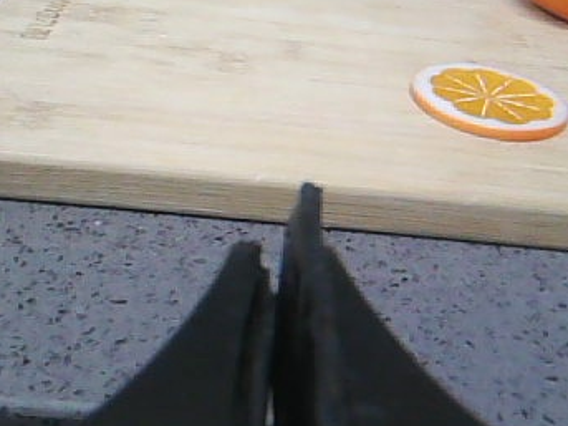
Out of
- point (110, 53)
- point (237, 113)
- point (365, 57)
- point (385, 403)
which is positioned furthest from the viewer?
point (365, 57)

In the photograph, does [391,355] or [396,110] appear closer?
[391,355]

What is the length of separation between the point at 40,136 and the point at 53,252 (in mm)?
43

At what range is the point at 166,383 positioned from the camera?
82mm

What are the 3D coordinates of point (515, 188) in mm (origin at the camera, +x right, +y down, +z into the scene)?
(74, -8, 260)

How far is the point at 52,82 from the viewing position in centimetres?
28.8

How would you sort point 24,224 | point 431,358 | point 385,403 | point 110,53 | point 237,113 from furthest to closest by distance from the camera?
1. point 110,53
2. point 237,113
3. point 24,224
4. point 431,358
5. point 385,403

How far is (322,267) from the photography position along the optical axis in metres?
0.11

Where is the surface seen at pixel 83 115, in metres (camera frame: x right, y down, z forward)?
(-0.067, -0.033, 0.271)

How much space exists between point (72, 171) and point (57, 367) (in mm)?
69

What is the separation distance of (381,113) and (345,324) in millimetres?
205

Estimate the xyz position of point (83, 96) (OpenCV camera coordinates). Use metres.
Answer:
(-0.070, -0.040, 0.281)

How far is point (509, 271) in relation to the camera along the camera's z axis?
25.0 cm

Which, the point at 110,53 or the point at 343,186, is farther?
the point at 110,53

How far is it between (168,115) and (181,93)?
0.02 meters

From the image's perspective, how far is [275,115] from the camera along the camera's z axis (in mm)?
285

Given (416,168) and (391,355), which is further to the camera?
(416,168)

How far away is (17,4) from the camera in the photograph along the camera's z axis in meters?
0.34

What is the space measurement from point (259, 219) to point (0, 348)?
8.6 centimetres

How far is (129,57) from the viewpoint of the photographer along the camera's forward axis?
1.020 ft

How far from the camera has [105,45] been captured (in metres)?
0.32

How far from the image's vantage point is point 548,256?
25.8 centimetres

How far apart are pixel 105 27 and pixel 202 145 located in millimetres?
100
